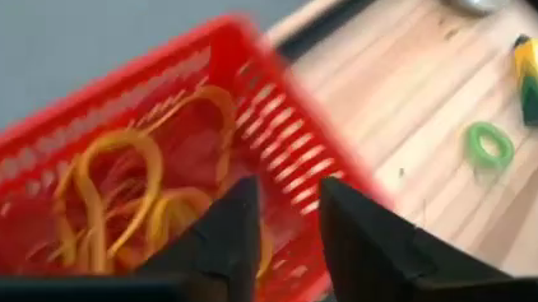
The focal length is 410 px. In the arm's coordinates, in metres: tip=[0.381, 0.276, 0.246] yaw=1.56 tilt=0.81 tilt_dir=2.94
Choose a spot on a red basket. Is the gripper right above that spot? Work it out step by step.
Red basket: at (84, 173)
Spot straight below the gripper: (205, 281)
Error right in the image ≈ -0.069 m
Error up in the image ≈ 0.028 m
Image right, in the arm's axes = (cos(yaw), sin(yaw)) = (cos(1.56), sin(1.56)) = (0.011, 1.000)
Image up, in the arm's axes = (-sin(yaw), cos(yaw)) = (-1.000, 0.011)
Move = error right × image right + error up × image up = -0.069 × (0.011, 1.000) + 0.028 × (-1.000, 0.011) = (-0.029, -0.069) m
Target = tip + move = (0.381, 0.276) + (-0.029, -0.069) = (0.352, 0.207) m
Distance to move = √((-0.029)² + (-0.069)²) = 0.075 m
Lined up (within 0.02 m)? 0.075 ≥ 0.02, so no
